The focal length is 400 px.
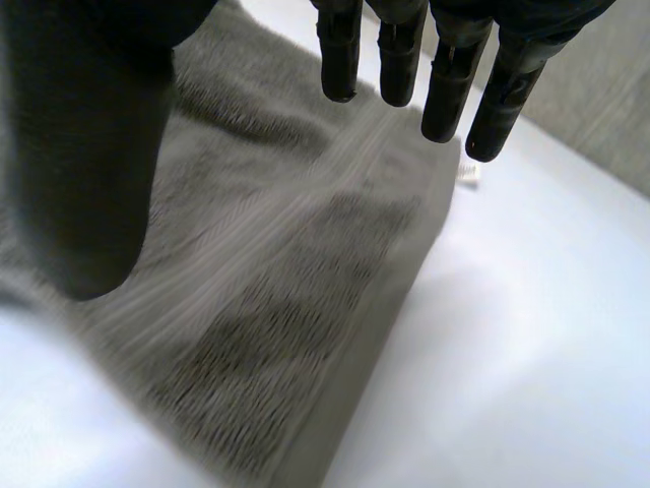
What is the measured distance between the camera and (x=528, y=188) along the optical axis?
1.536 feet

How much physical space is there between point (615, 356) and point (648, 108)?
375 millimetres

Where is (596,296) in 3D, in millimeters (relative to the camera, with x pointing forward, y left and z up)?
(374, -259, -53)

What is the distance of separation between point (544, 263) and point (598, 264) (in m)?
0.065

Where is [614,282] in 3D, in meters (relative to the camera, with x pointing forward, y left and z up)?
(0.392, -0.290, -0.041)

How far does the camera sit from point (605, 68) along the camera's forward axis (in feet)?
1.790

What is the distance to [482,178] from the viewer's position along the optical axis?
45.9cm

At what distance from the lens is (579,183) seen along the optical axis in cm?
51.2

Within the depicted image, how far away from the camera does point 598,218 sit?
46.5cm

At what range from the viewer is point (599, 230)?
44.7cm

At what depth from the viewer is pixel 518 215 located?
0.431 metres

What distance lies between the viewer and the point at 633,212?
494 mm

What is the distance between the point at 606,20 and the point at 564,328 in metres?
0.454

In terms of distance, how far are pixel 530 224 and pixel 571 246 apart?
0.150ft

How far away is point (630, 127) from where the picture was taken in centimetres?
53.6

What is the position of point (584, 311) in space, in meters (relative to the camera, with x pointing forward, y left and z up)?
(0.358, -0.238, -0.064)

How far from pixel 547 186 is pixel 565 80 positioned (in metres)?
0.218
